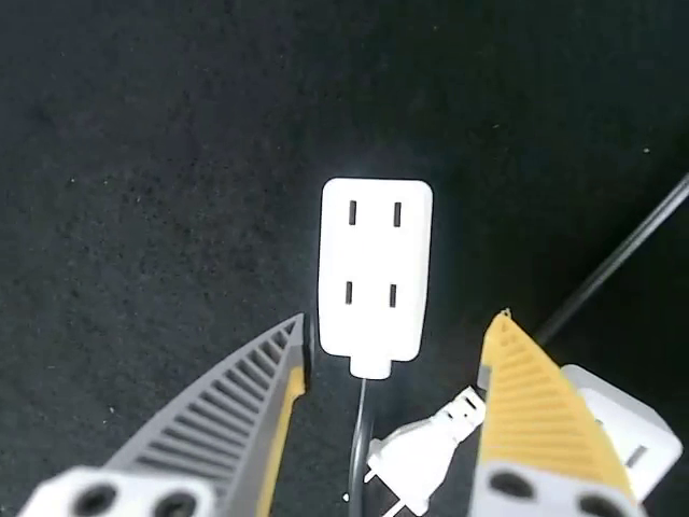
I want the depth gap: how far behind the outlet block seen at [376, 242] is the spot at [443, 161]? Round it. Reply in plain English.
The gap is 2 cm.
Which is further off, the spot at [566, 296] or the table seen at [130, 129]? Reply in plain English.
That's the table seen at [130, 129].
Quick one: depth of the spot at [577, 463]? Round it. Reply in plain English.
About 8 cm from the camera.
